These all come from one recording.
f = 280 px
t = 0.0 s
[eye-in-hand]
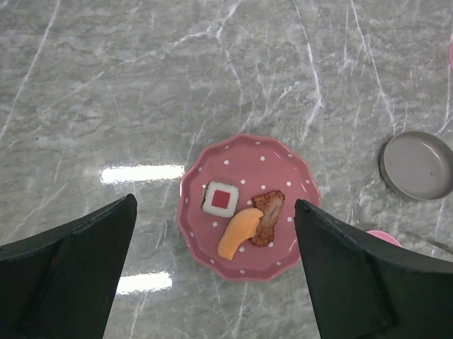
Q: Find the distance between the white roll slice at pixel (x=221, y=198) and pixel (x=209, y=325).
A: approximately 0.175 metres
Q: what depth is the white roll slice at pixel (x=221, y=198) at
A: approximately 0.350 metres
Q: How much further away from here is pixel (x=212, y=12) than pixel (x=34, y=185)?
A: approximately 0.059 metres
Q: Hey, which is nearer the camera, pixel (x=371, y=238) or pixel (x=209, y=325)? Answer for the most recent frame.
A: pixel (x=371, y=238)
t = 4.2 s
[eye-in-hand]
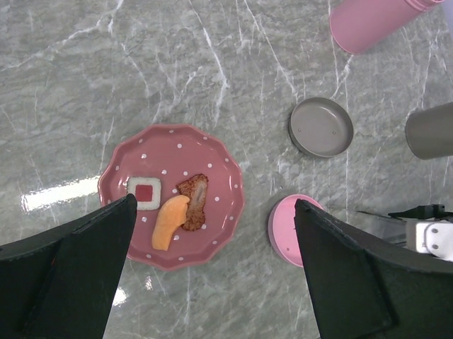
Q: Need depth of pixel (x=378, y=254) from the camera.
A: approximately 0.075 metres
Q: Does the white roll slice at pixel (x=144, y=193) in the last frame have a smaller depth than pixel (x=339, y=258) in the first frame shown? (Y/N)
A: N
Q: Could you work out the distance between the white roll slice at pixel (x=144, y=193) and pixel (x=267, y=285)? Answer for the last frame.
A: approximately 0.239 metres
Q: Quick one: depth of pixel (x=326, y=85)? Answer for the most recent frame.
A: approximately 0.516 metres
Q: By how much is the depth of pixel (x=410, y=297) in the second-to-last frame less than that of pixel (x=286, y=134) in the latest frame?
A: 0.416 metres
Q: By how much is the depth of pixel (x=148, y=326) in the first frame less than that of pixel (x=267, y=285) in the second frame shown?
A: 0.073 metres
